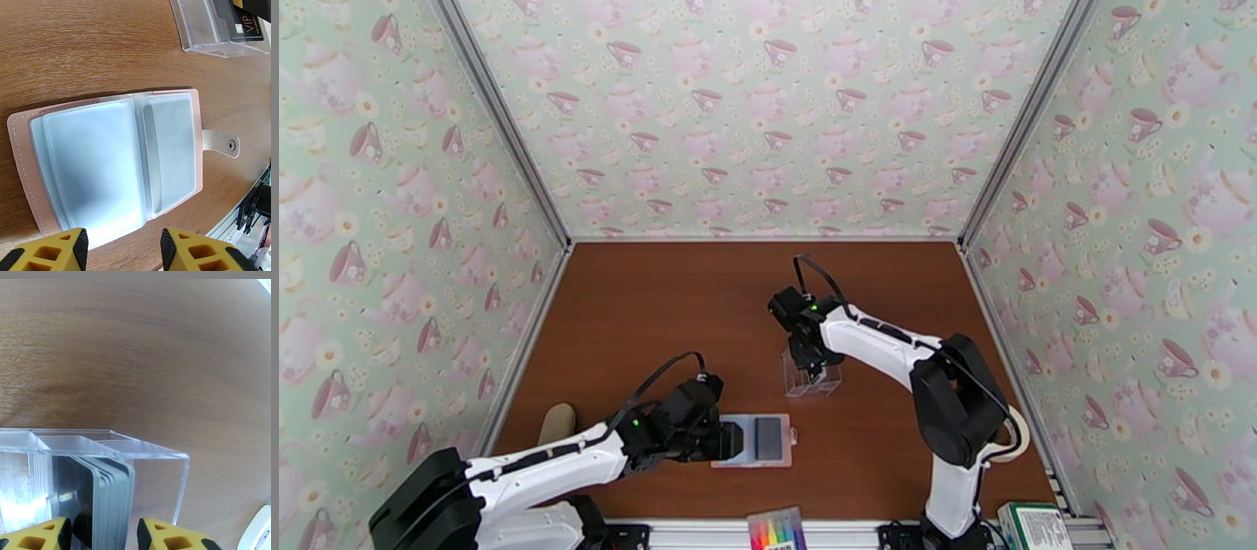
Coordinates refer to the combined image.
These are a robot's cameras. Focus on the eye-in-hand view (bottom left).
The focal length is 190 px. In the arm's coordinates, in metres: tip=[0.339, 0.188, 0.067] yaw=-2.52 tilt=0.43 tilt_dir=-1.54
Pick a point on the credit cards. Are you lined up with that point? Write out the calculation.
Credit cards: at (111, 493)
Spot straight below the gripper: (114, 520)
Offset right in the image ≈ -0.005 m
Offset up in the image ≈ 0.023 m
Image right, in the arm's axes = (cos(yaw), sin(yaw)) = (cos(-2.52), sin(-2.52)) = (-0.813, -0.582)
Image up, in the arm's axes = (-sin(yaw), cos(yaw)) = (0.582, -0.813)
Move = offset right · image right + offset up · image up = -0.005 · (-0.813, -0.582) + 0.023 · (0.582, -0.813) = (0.017, -0.016) m
New position = tip + move = (0.339, 0.188) + (0.017, -0.016) = (0.356, 0.172) m
Distance to move = √(0.017² + (-0.016)²) = 0.023 m
Lined up (within 0.02 m)? 0.023 ≥ 0.02, so no
